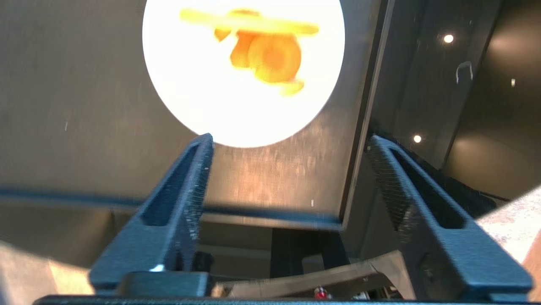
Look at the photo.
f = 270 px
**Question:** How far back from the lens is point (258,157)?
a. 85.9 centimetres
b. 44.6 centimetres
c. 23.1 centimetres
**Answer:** c.

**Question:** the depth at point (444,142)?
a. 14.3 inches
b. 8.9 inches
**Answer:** b.

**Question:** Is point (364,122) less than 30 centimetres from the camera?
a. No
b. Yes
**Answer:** b.

